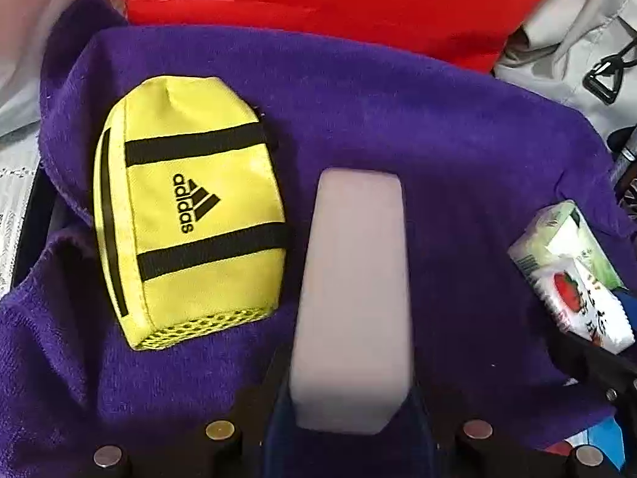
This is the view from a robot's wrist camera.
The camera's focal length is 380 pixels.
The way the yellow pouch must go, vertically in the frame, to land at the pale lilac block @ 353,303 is down.
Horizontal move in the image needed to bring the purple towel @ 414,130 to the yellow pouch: left.
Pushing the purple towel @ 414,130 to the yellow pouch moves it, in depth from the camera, closer
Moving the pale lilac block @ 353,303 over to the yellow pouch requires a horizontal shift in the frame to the left.
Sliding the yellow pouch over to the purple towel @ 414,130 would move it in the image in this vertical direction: up.
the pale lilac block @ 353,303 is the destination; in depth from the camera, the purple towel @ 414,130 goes closer
